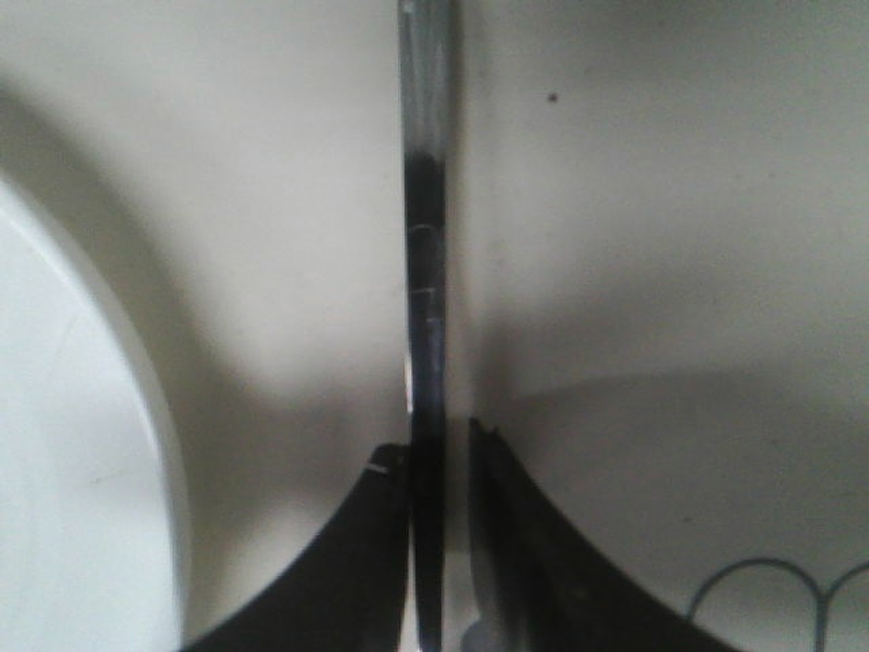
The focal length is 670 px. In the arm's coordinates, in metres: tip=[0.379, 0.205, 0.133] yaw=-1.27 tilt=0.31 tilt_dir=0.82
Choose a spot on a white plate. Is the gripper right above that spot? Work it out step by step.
White plate: at (91, 488)
Spot straight below the gripper: (453, 478)
Offset right in the image ≈ -0.068 m
Offset up in the image ≈ -0.001 m
Image right, in the arm's axes = (cos(yaw), sin(yaw)) = (cos(-1.27), sin(-1.27)) = (0.296, -0.955)
Image up, in the arm's axes = (-sin(yaw), cos(yaw)) = (0.955, 0.296)
Move = offset right × image right + offset up × image up = -0.068 × (0.296, -0.955) + (-0.001) × (0.955, 0.296) = (-0.021, 0.065) m
New position = tip + move = (0.379, 0.205) + (-0.021, 0.065) = (0.358, 0.270) m
Length of the move = √((-0.021)² + 0.065²) = 0.068 m
Lined up (within 0.02 m)? 0.068 ≥ 0.02, so no
